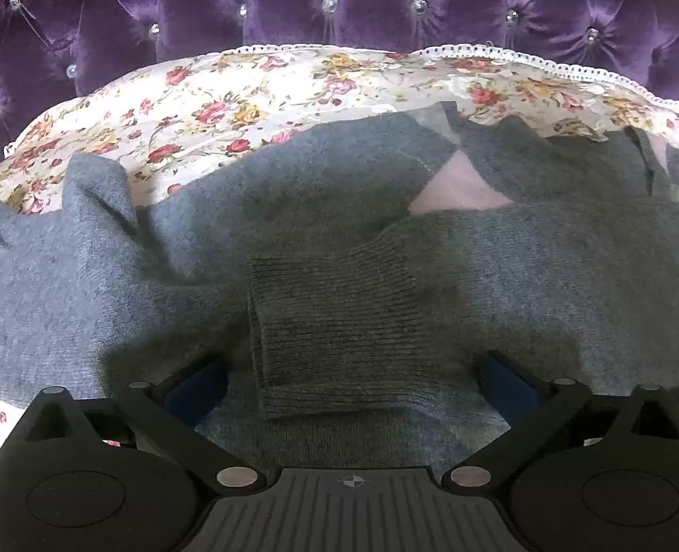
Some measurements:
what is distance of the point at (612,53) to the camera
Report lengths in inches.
approx. 11.8 inches

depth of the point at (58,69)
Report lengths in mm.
approx. 311 millimeters

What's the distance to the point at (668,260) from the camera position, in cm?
approx. 15.7 centimeters

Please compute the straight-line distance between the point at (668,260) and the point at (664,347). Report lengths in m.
approx. 0.060 meters

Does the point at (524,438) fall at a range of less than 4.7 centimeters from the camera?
nope

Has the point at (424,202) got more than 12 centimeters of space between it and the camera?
yep

